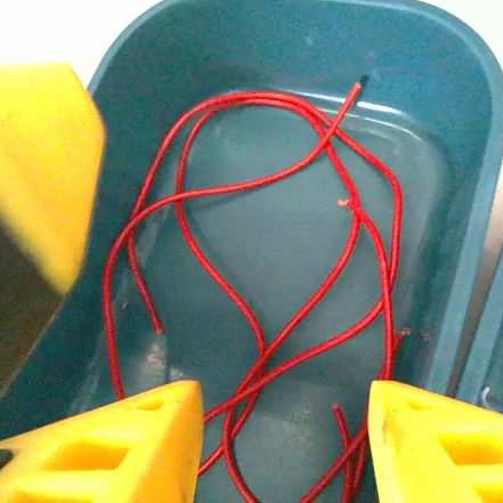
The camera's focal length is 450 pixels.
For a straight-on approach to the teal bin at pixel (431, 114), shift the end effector 66 mm right and 34 mm up.
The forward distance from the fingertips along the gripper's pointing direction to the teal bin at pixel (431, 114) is 132 mm.
